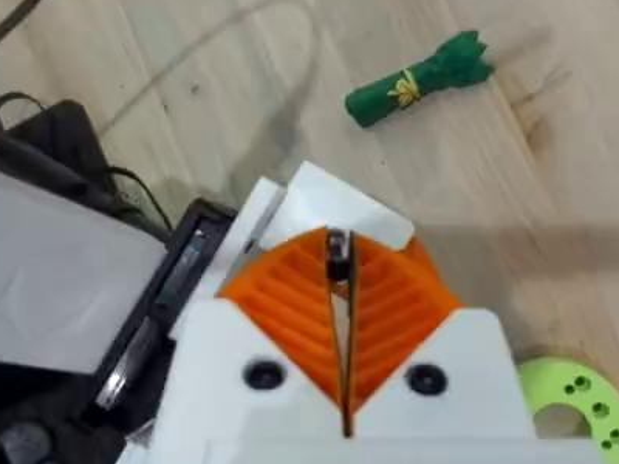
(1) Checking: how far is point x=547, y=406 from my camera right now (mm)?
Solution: 365 mm
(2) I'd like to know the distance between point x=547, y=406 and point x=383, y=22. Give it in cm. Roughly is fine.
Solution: 28 cm
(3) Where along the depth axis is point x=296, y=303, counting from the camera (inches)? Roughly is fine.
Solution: 6 in
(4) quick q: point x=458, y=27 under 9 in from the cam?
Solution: no
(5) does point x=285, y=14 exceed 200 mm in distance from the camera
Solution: yes
